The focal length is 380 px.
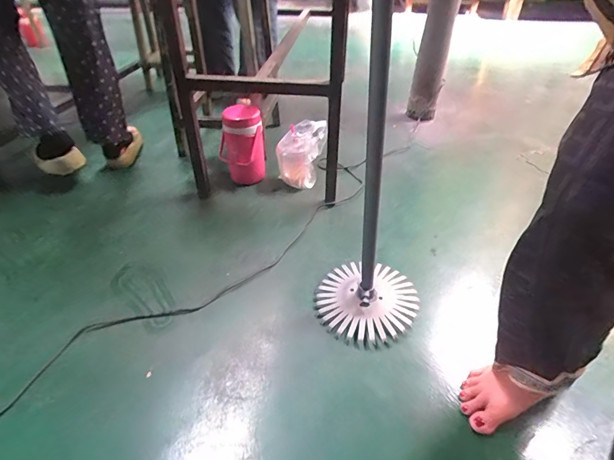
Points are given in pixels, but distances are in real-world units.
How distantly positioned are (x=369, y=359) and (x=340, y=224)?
411mm

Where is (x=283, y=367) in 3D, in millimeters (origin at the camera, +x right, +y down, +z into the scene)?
(-42, 246, 678)

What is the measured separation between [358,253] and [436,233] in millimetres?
235

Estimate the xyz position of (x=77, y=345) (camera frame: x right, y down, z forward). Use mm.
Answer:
(-426, 214, 703)

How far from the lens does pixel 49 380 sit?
2.147ft

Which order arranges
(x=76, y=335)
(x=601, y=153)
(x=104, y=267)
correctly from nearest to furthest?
(x=601, y=153) → (x=76, y=335) → (x=104, y=267)

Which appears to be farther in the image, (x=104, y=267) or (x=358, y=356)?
(x=104, y=267)

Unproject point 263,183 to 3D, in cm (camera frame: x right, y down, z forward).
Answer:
(-13.4, -14.4, 117.9)

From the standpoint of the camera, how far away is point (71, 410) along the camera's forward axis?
62.0cm

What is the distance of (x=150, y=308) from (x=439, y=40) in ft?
4.600

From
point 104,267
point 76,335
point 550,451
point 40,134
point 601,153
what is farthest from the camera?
point 40,134

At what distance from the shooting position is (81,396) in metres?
0.636

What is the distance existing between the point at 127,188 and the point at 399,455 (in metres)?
0.988

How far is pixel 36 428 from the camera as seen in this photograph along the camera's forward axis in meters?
0.598

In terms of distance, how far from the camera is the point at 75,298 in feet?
2.634

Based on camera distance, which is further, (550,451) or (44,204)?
(44,204)

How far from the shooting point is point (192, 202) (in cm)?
109.8

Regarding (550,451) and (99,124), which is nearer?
(550,451)

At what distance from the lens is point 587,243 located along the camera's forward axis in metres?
0.384

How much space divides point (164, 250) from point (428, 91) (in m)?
1.242

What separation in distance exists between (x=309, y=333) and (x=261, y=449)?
0.228 m

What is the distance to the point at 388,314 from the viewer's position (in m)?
0.727

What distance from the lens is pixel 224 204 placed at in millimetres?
1100
